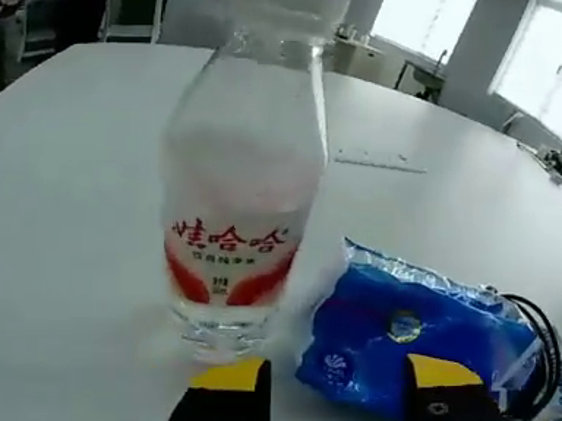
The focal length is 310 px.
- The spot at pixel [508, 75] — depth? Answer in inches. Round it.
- 78 in
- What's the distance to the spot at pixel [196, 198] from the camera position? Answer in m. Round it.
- 0.08 m
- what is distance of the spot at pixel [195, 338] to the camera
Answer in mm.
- 134 mm
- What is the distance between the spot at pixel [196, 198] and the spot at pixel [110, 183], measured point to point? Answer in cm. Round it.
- 21 cm
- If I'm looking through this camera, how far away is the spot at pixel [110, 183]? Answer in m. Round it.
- 0.25 m
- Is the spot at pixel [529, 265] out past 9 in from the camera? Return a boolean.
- true
